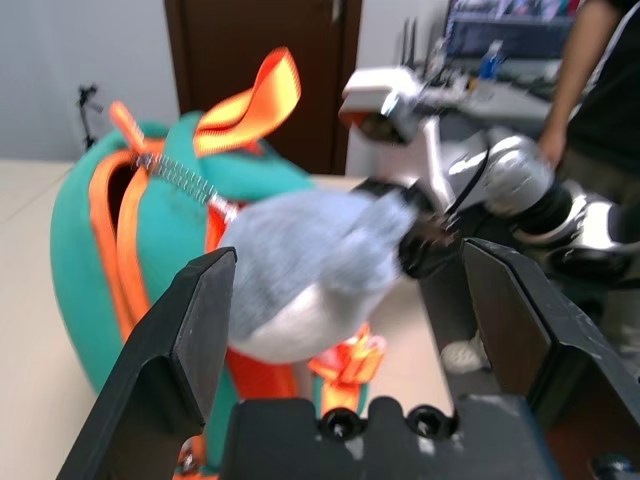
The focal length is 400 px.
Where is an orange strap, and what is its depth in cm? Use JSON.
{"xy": [347, 367], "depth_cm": 24.0}
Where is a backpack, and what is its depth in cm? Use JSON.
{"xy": [130, 225], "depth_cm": 18.1}
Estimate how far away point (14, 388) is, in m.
0.35
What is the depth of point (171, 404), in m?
0.08
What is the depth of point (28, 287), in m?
0.45
